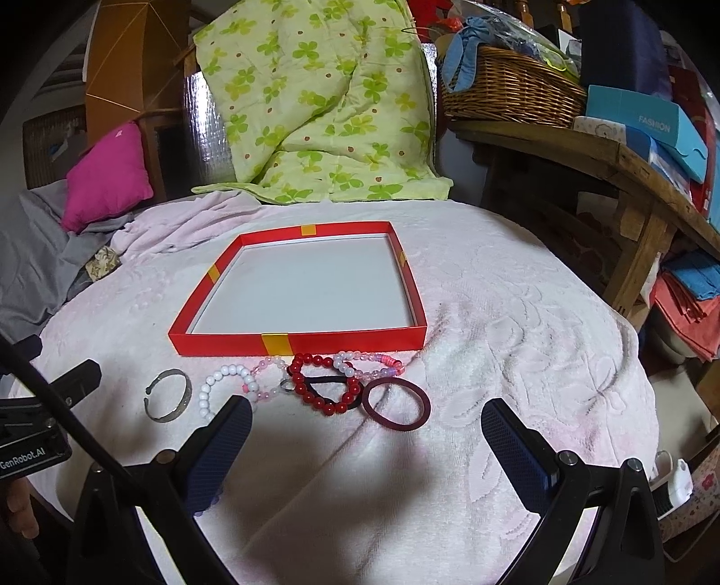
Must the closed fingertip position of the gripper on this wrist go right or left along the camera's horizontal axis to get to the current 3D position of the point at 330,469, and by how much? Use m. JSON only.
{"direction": "left", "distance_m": 0.026}

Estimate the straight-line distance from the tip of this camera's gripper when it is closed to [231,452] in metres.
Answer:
0.069

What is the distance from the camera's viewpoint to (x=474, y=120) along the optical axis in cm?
62.6

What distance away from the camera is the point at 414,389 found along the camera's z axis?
0.705 feet

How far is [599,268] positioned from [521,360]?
60.4 centimetres

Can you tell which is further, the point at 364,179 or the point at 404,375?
the point at 364,179

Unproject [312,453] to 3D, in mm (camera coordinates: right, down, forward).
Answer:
(-38, 101, 185)

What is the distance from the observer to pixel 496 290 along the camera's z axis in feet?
1.127

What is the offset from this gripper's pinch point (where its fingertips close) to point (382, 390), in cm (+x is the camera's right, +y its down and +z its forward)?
(1.4, 2.5, 9.8)

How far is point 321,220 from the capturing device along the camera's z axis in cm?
55.8

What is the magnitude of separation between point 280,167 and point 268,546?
0.983 metres

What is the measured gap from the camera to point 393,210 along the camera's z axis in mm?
612

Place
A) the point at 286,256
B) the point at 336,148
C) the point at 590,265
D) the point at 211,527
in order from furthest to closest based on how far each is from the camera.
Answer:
the point at 336,148, the point at 590,265, the point at 286,256, the point at 211,527

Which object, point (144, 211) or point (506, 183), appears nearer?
point (144, 211)

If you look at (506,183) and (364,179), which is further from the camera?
(506,183)

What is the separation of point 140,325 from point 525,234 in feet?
2.448

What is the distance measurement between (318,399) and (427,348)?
0.376 ft

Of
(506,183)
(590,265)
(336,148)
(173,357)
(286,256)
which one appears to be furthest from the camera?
(506,183)

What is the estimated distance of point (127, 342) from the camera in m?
0.278

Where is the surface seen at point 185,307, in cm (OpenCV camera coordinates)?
(-21.0, -1.2, 27.5)

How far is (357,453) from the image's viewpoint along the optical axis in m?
0.183

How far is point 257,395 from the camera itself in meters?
0.221

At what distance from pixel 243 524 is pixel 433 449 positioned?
15.1 centimetres

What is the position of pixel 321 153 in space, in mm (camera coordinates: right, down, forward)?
(-144, -538, 787)

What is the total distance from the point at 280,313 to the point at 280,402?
11.7cm

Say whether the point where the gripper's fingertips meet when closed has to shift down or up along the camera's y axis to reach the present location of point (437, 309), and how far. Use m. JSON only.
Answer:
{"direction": "up", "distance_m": 0.046}

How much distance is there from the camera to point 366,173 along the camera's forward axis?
776 millimetres
